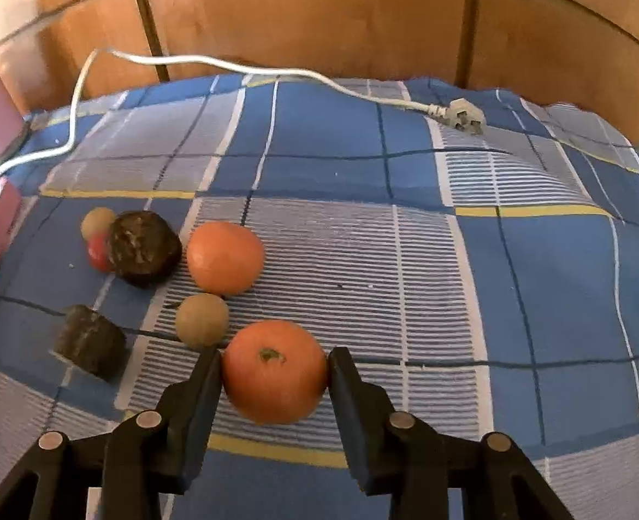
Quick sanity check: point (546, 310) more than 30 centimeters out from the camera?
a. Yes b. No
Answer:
b
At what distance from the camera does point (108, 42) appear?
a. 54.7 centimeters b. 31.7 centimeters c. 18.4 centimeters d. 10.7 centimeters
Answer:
b
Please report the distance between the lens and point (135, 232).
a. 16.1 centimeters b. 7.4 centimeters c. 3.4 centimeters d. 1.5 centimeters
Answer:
a
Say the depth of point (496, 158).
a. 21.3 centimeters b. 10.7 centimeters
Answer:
a
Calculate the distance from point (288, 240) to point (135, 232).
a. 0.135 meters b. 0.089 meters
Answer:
b
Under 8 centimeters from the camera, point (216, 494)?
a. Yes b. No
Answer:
b
